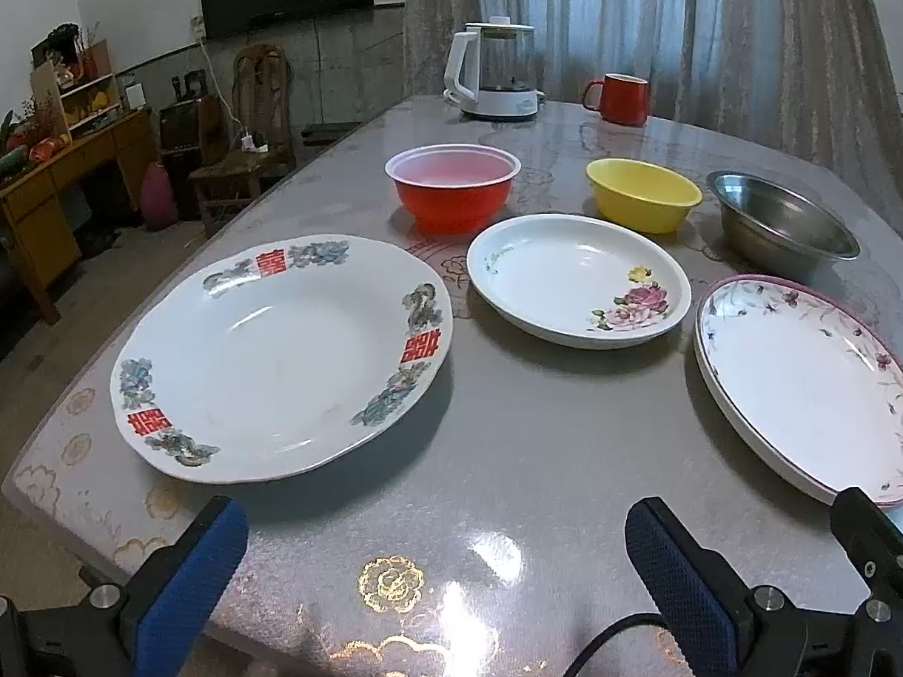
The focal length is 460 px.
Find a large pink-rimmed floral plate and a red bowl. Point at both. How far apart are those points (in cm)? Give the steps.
Large pink-rimmed floral plate: pixel (809, 385), depth ≈ 22.9 cm
Red bowl: pixel (451, 197), depth ≈ 33.4 cm
Gap in the image plane ≈ 27.7 cm
Depth gap = 33.4 - 22.9 = 10.5 cm
Distance = sqrt(gap in the image plane^2 + depth gap^2) = sqrt(27.7^2 + 10.5^2) = 29.6 cm
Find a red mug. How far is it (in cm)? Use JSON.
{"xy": [618, 98], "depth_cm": 65.1}
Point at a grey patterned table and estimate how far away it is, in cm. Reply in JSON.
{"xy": [513, 440], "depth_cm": 22.1}
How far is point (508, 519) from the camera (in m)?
0.190
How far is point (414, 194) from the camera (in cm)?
34.2
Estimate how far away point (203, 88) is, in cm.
198.5
